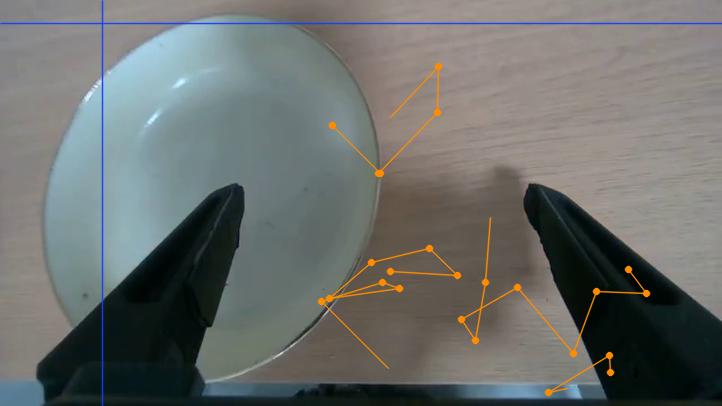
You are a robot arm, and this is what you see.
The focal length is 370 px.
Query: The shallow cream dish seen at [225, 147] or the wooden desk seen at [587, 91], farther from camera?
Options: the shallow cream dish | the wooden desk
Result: the shallow cream dish
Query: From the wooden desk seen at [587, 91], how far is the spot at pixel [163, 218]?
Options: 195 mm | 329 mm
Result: 195 mm
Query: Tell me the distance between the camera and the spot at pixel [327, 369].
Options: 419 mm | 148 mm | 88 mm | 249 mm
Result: 148 mm
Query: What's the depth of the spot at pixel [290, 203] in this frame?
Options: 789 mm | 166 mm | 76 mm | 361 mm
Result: 166 mm
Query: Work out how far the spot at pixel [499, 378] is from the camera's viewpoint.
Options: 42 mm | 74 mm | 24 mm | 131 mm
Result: 131 mm
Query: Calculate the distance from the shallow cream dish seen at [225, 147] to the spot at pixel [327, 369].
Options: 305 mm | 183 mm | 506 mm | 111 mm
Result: 111 mm
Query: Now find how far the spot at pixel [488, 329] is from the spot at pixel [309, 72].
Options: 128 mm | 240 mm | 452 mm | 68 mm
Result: 128 mm
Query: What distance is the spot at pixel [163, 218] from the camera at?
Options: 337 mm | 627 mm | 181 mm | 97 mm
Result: 181 mm
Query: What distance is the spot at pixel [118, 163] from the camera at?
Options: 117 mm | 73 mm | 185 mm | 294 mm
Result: 185 mm
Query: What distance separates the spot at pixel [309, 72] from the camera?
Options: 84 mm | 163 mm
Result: 163 mm
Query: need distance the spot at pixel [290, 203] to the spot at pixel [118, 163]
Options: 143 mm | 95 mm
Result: 95 mm
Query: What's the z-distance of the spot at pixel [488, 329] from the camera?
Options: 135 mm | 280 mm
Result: 135 mm
